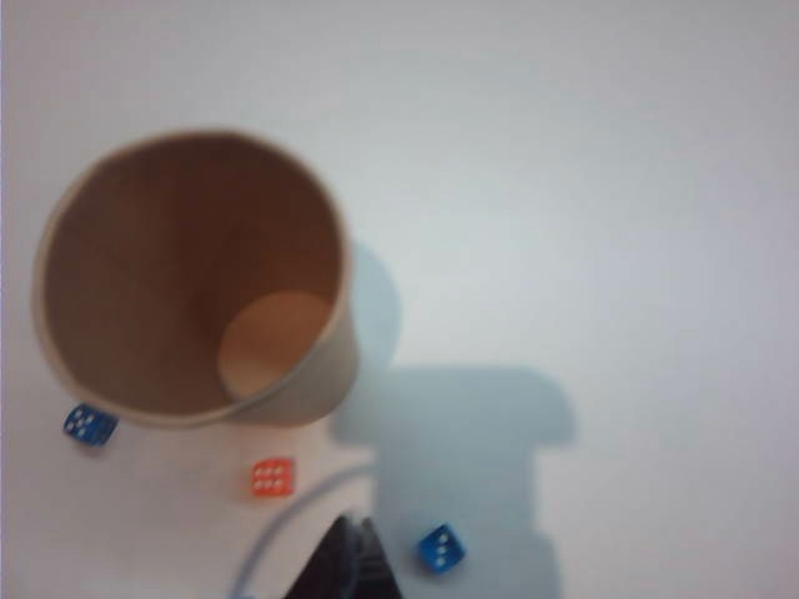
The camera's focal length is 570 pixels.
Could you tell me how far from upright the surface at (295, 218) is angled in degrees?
5
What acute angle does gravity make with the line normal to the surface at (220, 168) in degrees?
80
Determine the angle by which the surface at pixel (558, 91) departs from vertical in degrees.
90
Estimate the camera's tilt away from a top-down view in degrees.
20
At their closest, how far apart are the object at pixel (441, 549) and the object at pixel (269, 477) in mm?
46
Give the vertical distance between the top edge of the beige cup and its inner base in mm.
90
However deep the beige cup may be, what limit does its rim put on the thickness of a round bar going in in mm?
69
